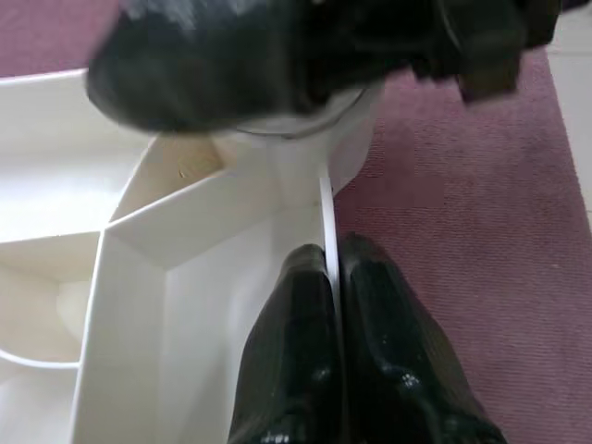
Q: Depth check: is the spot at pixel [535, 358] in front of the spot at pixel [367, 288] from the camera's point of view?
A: no
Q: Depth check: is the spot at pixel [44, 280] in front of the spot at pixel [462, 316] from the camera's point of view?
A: no
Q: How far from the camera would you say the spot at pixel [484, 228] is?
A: Looks like 6.5 in.
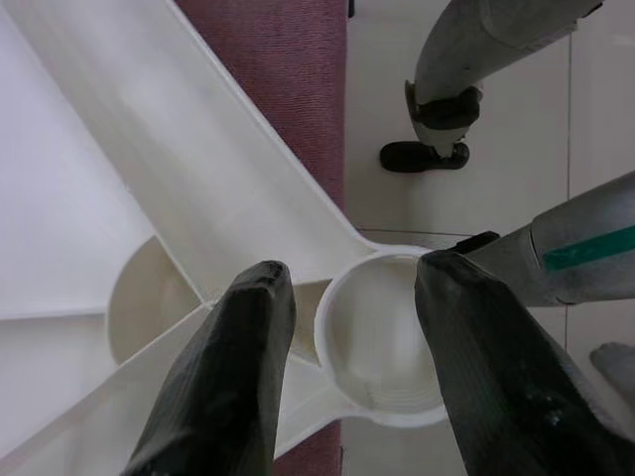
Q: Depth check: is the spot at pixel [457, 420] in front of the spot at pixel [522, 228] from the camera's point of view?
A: yes
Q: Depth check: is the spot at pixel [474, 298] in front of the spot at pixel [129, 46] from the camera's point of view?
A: yes
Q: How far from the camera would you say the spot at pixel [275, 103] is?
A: Looks like 7.2 in.
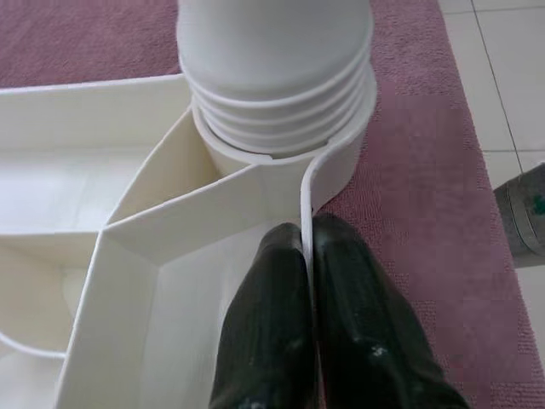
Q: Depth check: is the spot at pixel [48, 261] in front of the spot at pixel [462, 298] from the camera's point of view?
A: no
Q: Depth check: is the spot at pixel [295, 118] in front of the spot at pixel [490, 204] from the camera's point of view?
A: yes
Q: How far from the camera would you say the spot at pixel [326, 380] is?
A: Looks like 2.7 in.
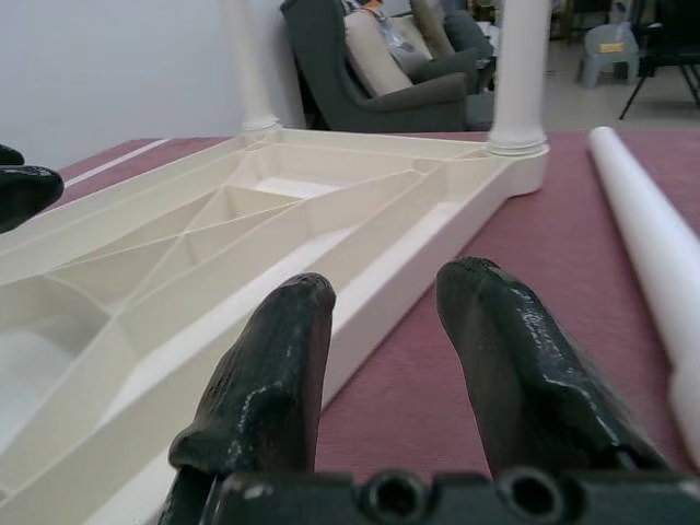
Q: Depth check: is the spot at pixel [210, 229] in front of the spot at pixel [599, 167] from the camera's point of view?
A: yes
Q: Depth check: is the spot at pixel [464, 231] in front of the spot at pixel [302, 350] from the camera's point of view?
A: no
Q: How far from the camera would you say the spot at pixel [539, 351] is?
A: Looks like 2.5 in.
